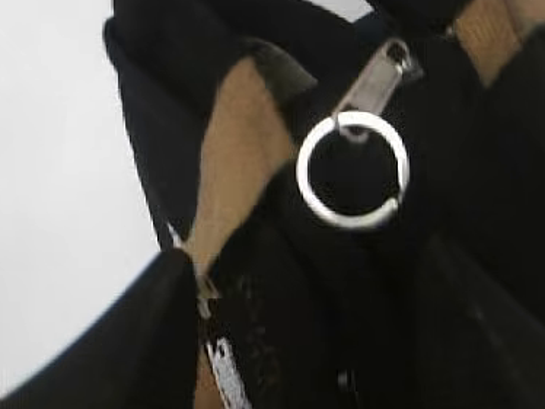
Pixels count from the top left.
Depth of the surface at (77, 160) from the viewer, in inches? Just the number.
14.5
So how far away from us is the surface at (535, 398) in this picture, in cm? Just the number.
7.6
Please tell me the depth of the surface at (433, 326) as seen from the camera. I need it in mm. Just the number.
108
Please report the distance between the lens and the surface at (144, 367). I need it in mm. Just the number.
89
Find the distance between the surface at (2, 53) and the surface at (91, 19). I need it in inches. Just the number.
2.0
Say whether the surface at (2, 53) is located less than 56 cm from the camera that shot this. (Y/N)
Y
